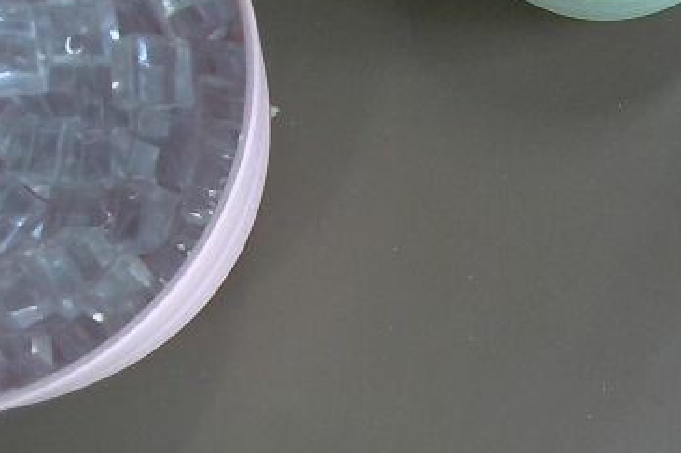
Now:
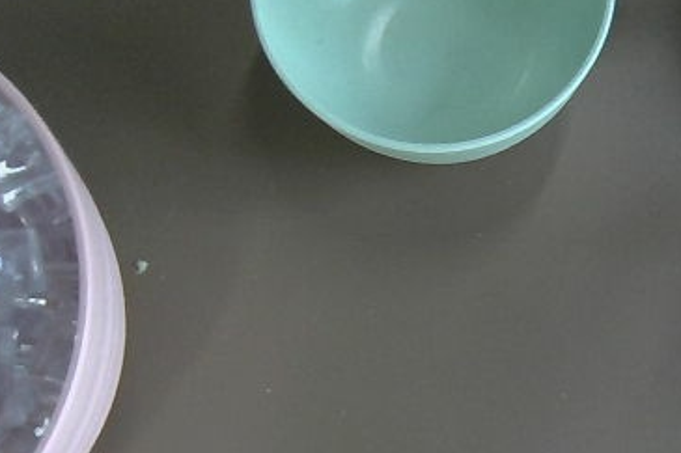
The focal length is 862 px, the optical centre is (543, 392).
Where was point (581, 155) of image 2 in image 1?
out of view
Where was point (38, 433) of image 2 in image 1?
[184, 249]
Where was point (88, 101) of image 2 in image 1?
out of view
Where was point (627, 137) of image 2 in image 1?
out of view
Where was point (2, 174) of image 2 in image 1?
out of view
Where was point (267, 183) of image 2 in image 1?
[407, 37]
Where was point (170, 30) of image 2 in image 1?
out of view
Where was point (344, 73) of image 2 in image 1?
out of view
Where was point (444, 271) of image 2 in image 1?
[583, 140]
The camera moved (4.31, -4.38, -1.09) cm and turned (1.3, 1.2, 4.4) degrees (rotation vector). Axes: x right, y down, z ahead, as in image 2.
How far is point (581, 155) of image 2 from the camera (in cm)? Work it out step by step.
Same point in image 1: out of view, so can't triangulate
Depth by eye ≈ 37.2 cm
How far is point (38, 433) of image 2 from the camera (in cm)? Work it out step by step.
Same point in image 1: (184, 249)
Lens distortion: small
With the camera's turn undone = (184, 249) rotated by (-1.3, -1.2, -4.4) degrees = (155, 297)
Shift in y = 297 − 433 = -136 px
Pixels from centre = 297 − 392 = -95 px
Depth = (focal length × move down − pixels from centre × move ahead) / shift = (862 × (-4.38) − (-95) × (-1.09)) / (-136) = (-3775.56 − 103.55) / (-136) = -3879.11 / (-136) = 28.5 cm
